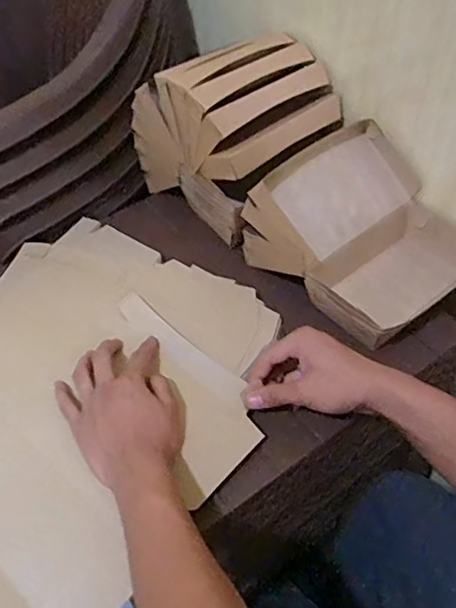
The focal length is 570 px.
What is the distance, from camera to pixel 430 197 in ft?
2.238

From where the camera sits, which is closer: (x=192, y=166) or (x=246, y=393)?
(x=246, y=393)

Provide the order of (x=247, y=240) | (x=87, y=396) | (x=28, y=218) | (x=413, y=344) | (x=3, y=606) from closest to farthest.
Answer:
(x=3, y=606) → (x=87, y=396) → (x=413, y=344) → (x=247, y=240) → (x=28, y=218)

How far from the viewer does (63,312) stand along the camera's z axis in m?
0.663

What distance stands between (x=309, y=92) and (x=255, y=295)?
0.844ft

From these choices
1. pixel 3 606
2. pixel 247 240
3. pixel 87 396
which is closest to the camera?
pixel 3 606

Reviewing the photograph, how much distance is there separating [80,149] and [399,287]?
461 millimetres

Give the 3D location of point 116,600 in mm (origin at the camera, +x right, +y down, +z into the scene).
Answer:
(-95, 252, 483)

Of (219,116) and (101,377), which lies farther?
(219,116)

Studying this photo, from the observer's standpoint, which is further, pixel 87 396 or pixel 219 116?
pixel 219 116

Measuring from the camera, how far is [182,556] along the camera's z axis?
1.309ft

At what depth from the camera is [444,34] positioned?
0.584 meters

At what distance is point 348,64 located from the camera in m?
0.684

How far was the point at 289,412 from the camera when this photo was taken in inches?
22.48

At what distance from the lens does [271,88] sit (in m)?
0.675

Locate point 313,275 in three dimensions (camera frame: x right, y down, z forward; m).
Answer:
(0.094, -0.031, 0.628)

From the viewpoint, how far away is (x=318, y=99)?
700 mm

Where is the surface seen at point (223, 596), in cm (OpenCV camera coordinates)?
(-0.3, 19.5, 37.8)

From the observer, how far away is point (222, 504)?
0.532 meters

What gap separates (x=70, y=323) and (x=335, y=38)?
0.464 meters

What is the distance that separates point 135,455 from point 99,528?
90mm

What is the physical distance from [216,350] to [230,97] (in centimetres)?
28.9

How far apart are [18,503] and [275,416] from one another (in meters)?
0.258
